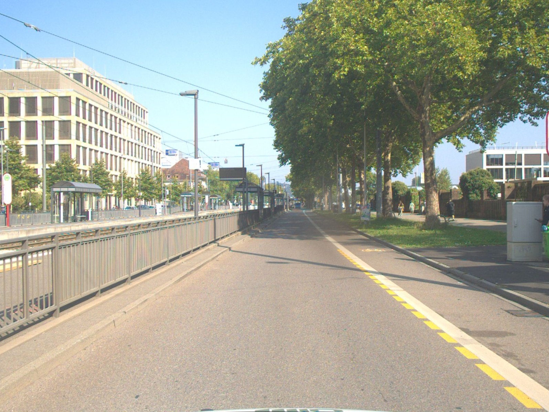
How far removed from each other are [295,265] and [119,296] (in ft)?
22.8

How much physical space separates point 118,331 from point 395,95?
25.9m

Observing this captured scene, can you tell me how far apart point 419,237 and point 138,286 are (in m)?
16.9

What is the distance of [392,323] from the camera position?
7.63 meters

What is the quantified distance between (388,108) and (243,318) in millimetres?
32158

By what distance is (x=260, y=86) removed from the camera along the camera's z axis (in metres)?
33.3

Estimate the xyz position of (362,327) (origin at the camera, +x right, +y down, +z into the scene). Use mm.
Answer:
(1163, 1521, 7327)

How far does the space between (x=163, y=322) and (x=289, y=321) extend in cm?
170

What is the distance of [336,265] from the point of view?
15.0 metres

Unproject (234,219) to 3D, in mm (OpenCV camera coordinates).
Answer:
(-1825, 572, 25385)

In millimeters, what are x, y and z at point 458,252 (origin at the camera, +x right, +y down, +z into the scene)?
(5807, 1406, 17529)

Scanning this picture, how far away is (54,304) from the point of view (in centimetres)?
663

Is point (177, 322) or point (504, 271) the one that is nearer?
point (177, 322)

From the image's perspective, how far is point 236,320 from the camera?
7.60 meters

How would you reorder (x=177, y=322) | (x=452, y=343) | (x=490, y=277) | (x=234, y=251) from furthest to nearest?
(x=234, y=251)
(x=490, y=277)
(x=177, y=322)
(x=452, y=343)

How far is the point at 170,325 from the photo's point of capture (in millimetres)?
7172

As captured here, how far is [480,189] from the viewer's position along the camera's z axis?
4592cm

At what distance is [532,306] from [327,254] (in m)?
9.63

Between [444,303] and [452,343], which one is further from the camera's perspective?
[444,303]

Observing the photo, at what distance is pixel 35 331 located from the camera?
607 cm

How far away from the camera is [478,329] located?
7.35 m

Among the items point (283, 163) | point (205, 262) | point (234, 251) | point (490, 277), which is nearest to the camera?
point (490, 277)

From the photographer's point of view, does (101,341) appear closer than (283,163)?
Yes
